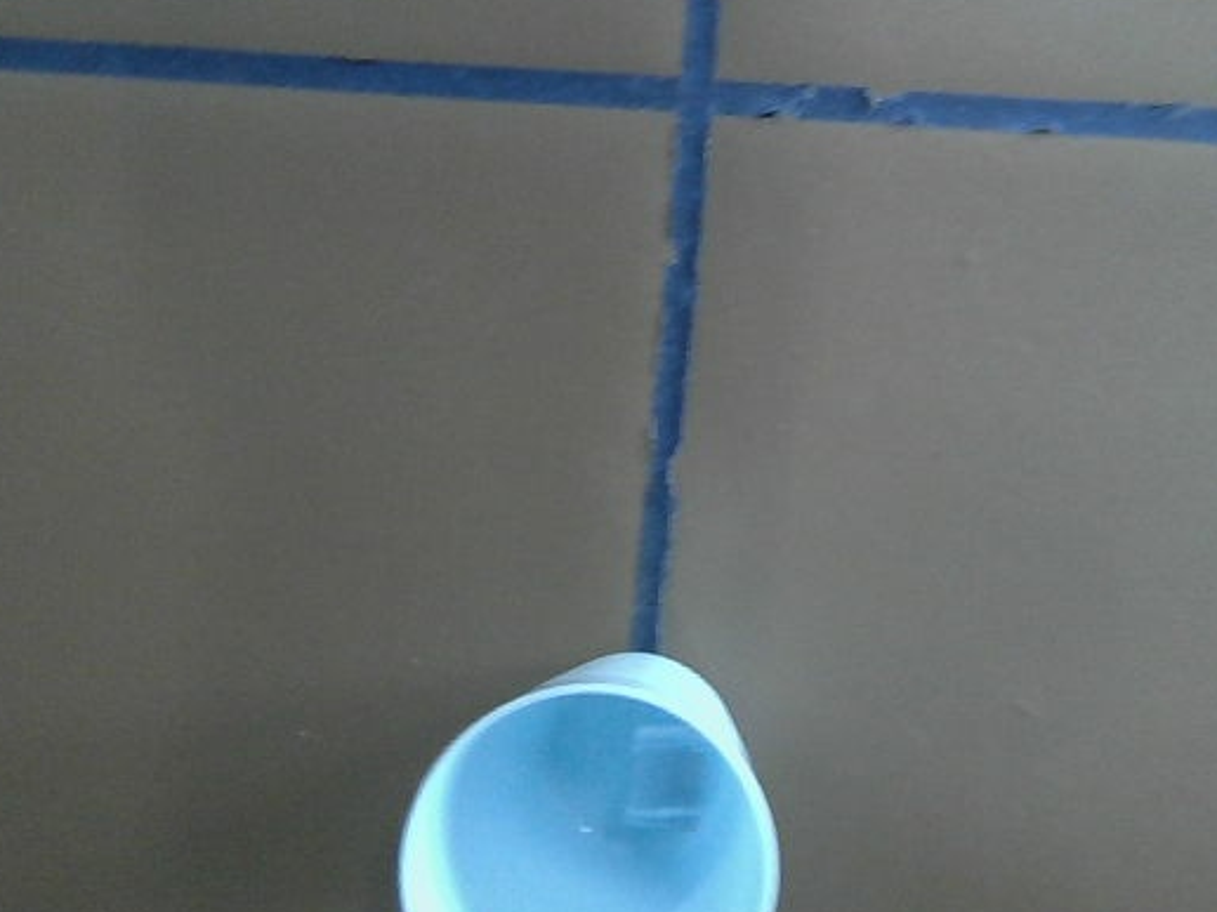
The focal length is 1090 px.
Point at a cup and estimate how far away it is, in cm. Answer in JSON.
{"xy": [590, 842], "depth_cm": 29.4}
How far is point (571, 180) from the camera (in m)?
0.307
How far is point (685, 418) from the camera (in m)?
0.306
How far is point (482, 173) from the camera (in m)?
0.307
